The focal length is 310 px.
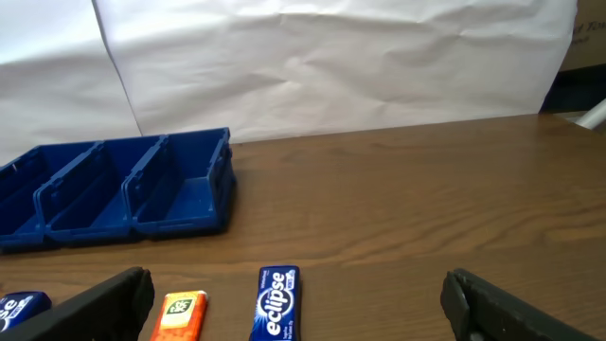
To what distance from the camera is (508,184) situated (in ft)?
1.416

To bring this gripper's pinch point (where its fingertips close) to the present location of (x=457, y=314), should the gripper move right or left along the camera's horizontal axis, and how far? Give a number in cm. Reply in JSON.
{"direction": "right", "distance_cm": 4.6}

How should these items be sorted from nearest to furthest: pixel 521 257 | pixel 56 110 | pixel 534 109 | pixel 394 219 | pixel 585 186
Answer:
pixel 521 257, pixel 394 219, pixel 585 186, pixel 56 110, pixel 534 109

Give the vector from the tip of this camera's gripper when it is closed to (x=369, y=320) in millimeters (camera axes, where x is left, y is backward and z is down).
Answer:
(-59, -169, 97)

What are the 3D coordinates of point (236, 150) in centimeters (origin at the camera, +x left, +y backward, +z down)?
(12.6, -60.1, -4.5)

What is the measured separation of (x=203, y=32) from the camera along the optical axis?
1.688 feet

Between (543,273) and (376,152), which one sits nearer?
(543,273)

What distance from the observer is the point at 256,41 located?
527 millimetres

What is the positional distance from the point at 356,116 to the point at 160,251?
42.1 centimetres

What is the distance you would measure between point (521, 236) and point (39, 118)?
2.596 feet

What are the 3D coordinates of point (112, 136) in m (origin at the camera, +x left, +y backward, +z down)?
(0.368, -0.601, -0.071)

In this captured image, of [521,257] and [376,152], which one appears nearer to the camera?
[521,257]

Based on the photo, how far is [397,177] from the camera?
47.0cm

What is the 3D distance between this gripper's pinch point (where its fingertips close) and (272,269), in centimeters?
20.7

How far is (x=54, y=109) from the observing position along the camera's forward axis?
568 millimetres

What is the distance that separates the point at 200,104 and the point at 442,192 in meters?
0.439

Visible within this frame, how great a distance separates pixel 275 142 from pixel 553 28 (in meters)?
0.543

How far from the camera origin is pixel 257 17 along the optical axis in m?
0.509

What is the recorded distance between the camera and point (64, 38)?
1.670 feet

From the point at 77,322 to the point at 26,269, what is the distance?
406 mm

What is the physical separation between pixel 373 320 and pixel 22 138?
713 millimetres

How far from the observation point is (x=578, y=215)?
36.4cm

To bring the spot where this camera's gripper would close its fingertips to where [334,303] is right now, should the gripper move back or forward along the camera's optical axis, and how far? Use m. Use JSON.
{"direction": "forward", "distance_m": 0.187}

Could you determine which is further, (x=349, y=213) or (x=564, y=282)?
(x=349, y=213)

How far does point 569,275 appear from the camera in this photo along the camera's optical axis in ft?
0.961

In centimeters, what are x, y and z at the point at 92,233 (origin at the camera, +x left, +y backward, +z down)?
(24.4, -35.9, 7.0)

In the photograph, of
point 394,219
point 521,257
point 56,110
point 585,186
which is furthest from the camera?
point 56,110
